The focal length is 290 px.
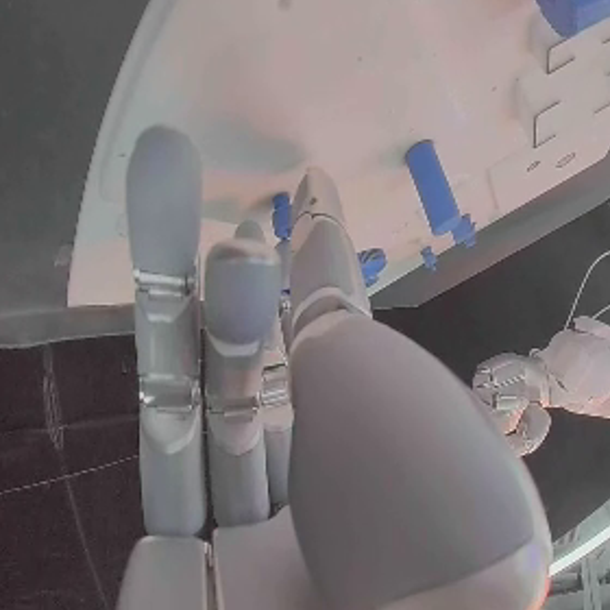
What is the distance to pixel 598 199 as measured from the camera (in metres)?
0.402

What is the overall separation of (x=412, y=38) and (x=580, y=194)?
49.7 cm

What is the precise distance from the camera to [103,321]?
0.788 ft

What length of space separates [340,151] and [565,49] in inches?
4.63

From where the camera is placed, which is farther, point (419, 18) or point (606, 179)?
point (606, 179)

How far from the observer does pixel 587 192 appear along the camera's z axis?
13.39 inches

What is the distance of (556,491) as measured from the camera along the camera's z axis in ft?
2.424

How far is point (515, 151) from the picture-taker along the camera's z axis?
17.1 centimetres

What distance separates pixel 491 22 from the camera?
0.084 m

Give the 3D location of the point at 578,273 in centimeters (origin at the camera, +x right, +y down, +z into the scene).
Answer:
(68.9, -7.4, 53.6)

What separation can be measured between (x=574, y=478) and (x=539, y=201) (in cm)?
101.1

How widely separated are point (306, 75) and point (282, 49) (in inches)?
0.53

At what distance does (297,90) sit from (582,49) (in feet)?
0.450

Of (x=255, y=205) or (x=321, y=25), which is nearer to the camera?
(x=321, y=25)

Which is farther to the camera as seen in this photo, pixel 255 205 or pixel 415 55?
pixel 255 205

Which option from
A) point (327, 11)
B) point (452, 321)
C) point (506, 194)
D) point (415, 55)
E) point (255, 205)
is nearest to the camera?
point (327, 11)

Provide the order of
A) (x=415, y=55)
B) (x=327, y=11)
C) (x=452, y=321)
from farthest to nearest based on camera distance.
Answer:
(x=452, y=321) → (x=415, y=55) → (x=327, y=11)

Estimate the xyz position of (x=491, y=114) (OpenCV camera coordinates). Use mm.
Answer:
(104, -92, 135)

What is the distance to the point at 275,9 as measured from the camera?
66 mm

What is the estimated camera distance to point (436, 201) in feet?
0.419

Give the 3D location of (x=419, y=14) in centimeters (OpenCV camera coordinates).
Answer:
(3.6, -8.3, 7.9)

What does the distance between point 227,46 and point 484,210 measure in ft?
0.951

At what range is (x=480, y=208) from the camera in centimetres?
25.6
